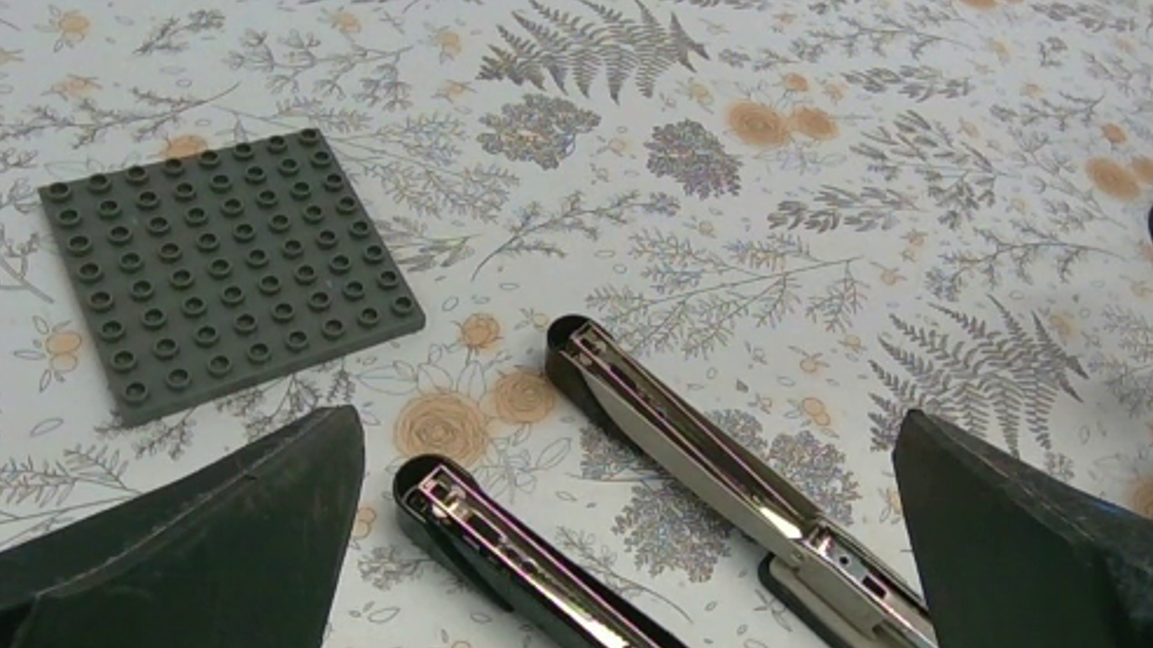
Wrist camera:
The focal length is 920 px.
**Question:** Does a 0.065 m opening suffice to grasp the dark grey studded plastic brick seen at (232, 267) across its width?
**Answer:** no

